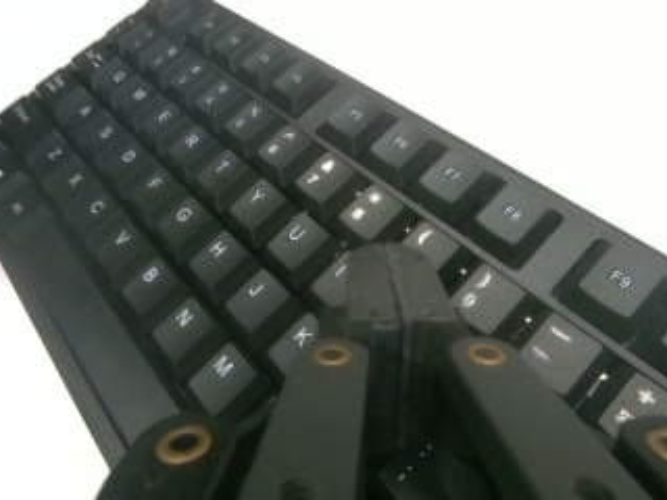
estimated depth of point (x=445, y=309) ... 7.6 cm
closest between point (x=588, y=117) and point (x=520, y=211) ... Point (x=520, y=211)
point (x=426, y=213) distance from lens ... 12.1 cm
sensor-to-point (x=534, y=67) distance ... 16.3 cm
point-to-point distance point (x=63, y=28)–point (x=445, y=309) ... 27.6 cm
